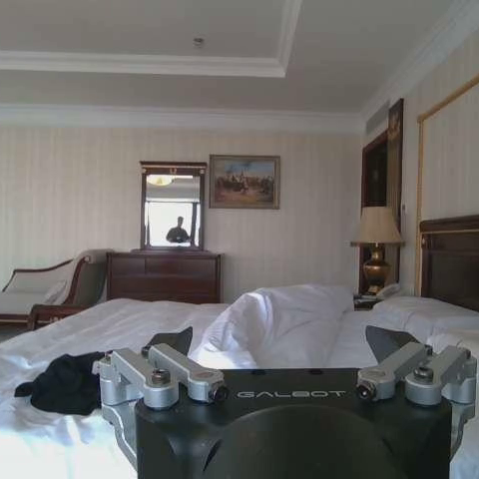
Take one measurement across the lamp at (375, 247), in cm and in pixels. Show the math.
Actual span ≈ 58.7 cm
Edge pixels: (366, 277), (387, 208)
Span in pixels = sqrt((387 - 366)^2 + (277 - 208)^2) = 72 px
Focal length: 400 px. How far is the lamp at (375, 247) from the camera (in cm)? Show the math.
Distance = focal length * actual span / span in pixels = 400 * 58.7 / 72 = 326.1 cm
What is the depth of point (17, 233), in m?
4.401
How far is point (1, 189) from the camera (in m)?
4.394
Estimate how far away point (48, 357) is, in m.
1.318
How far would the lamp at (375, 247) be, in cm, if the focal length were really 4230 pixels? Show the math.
Distance = focal length * actual span / span in pixels = 4230 * 58.7 / 72 = 3448.6 cm
